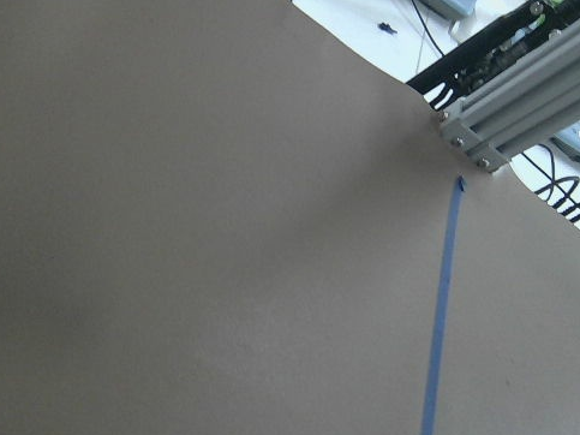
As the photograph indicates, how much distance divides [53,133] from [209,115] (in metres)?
0.103

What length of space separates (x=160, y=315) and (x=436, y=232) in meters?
0.245

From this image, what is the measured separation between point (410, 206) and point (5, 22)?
302mm

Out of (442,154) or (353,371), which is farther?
(442,154)

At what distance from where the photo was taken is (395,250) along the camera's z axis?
0.410 metres

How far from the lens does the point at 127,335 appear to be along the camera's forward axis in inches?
10.65

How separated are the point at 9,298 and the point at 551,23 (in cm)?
49.2

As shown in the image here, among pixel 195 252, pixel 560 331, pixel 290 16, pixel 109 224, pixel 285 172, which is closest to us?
pixel 109 224

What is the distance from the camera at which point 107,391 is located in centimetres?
25.4

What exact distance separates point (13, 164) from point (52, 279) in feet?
0.207

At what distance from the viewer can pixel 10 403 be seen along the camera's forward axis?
23.0 centimetres

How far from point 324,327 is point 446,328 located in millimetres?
110

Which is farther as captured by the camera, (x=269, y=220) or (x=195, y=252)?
(x=269, y=220)

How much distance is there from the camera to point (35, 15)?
1.046ft

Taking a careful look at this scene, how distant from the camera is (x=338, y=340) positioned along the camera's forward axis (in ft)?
1.129

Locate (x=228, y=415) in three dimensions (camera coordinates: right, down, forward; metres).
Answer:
(-0.031, 0.101, 0.283)

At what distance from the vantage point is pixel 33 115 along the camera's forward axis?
0.291m

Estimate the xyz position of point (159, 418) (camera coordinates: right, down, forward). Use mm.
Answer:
(-63, 97, 262)

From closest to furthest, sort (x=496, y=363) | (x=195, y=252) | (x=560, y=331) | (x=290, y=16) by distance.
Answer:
(x=195, y=252) < (x=496, y=363) < (x=290, y=16) < (x=560, y=331)

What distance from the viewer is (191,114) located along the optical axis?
1.159 feet

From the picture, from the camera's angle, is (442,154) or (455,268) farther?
(442,154)

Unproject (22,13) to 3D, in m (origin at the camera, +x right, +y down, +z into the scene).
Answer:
(-0.153, -0.117, 0.314)

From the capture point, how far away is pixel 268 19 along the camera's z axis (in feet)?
1.432
